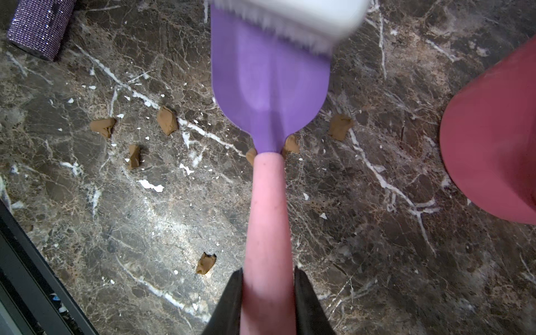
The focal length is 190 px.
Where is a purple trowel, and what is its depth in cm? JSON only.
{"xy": [270, 79], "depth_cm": 11.3}
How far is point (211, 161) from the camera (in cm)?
22.3
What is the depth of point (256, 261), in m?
0.080
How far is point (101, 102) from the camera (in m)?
0.236
